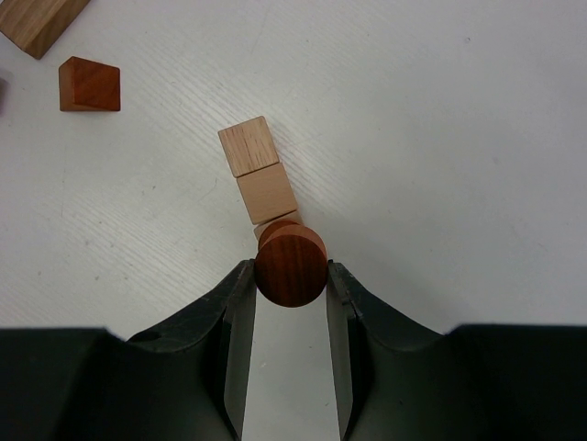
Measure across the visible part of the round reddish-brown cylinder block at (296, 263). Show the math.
Actual size ≈ 2.8 cm
Edge pixels: (254, 263), (327, 263)
Size in the image = 327 − 254 = 73 px
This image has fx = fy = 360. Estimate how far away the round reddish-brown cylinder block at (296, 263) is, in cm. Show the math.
Depth = focal length × actual size ÷ size in the image = 360 × 2.8 ÷ 73 = 13.8 cm
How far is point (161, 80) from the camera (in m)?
0.24
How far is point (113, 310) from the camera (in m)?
0.25
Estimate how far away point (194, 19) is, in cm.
24.0
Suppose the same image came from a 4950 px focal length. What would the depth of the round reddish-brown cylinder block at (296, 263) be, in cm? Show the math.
Depth = focal length × actual size ÷ size in the image = 4950 × 2.8 ÷ 73 = 189.9 cm
